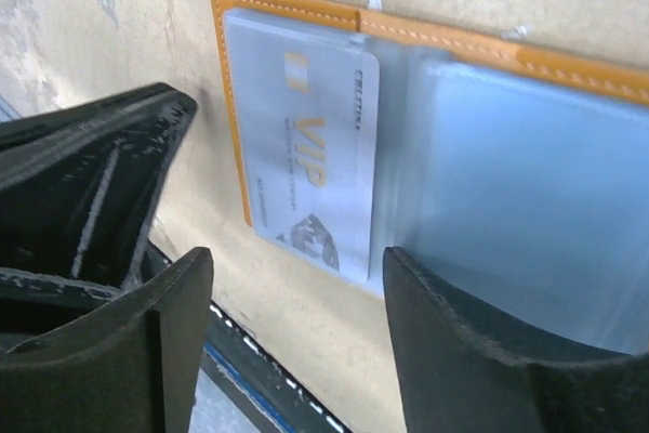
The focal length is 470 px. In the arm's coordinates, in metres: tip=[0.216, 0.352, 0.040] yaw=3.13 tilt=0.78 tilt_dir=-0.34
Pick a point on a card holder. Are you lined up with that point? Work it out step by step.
Card holder: pixel (558, 185)
Where the gripper would land if it went straight down: (338, 224)
Gap right in the picture ≈ 0.059 m
Gap up in the picture ≈ 0.046 m
Picture right, in the arm's axes = (cos(yaw), sin(yaw)) = (cos(3.13), sin(3.13)) = (-1.000, 0.012)
Picture up, in the arm's axes = (-sin(yaw), cos(yaw)) = (-0.012, -1.000)
Move = gap right × picture right + gap up × picture up = 0.059 × (-1.000, 0.012) + 0.046 × (-0.012, -1.000) = (-0.060, -0.045) m
New position = tip + move = (0.216, 0.352) + (-0.060, -0.045) = (0.156, 0.307) m
Distance to move = √((-0.060)² + (-0.045)²) = 0.075 m
Lined up (within 0.02 m)? 0.075 ≥ 0.02, so no
